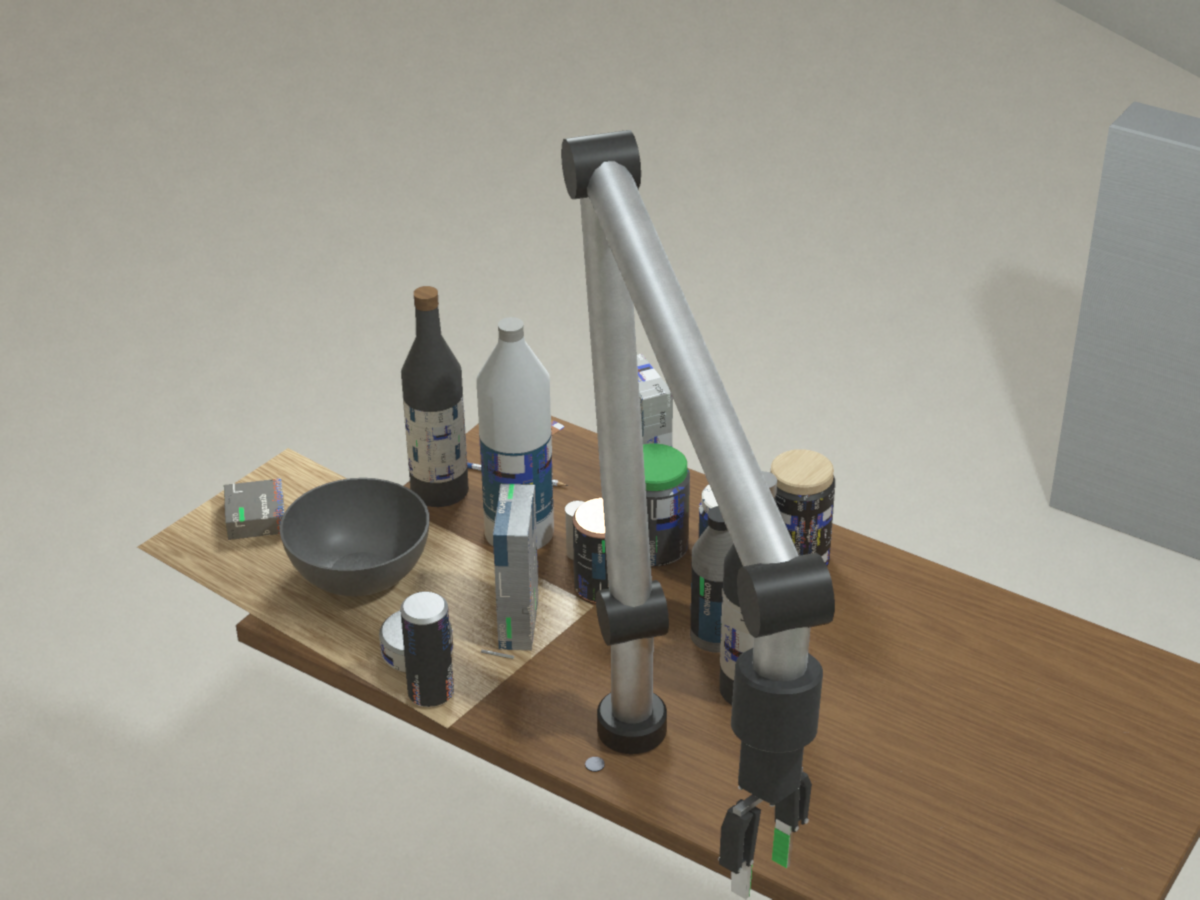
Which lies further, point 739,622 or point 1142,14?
point 1142,14

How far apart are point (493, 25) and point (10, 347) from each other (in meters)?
1.943

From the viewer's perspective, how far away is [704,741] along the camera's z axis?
7.334 feet

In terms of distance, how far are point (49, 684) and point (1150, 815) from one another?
2134 millimetres

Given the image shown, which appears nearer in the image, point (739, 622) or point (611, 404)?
point (611, 404)

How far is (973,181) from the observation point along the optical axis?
5.031 metres

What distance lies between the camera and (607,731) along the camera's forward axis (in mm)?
2210

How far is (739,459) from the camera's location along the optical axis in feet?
5.619

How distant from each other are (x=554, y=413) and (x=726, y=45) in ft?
6.046

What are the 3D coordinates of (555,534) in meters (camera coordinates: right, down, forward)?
(-0.056, 0.107, 2.532)

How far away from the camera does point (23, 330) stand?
451.8cm

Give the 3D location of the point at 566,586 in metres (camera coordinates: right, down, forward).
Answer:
(-0.041, 0.167, 2.451)

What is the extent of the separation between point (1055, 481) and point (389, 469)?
1331 mm

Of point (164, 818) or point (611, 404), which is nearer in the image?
point (611, 404)

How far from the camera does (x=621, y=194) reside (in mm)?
1890

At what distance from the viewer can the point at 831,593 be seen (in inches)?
64.46

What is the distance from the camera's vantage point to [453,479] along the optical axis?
2561mm
